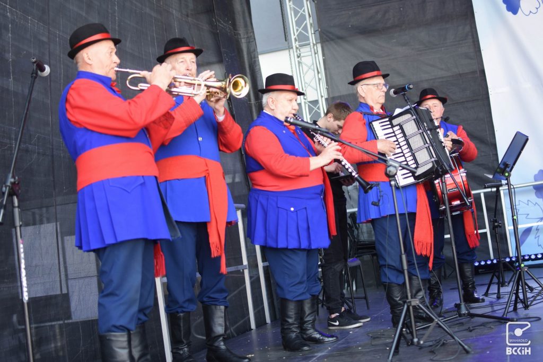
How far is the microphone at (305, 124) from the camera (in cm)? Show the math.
Edge pixels: (284, 119), (326, 130)
Actual size across the view ≈ 22.7 cm
Size in the image = √((326 - 284)² + (130 - 119)²) = 43 px
Focal length ≈ 610 px
Distance from the camera = focal length · actual size / size in the image = 610 · 22.7 / 43 = 322.0 cm
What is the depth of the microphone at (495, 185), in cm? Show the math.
Edge pixels: (483, 186), (504, 184)
Actual size across the view ≈ 17.9 cm
Size in the image = √((504 - 483)² + (186 - 184)²) = 21 px
Distance from the camera = focal length · actual size / size in the image = 610 · 17.9 / 21 = 520.0 cm
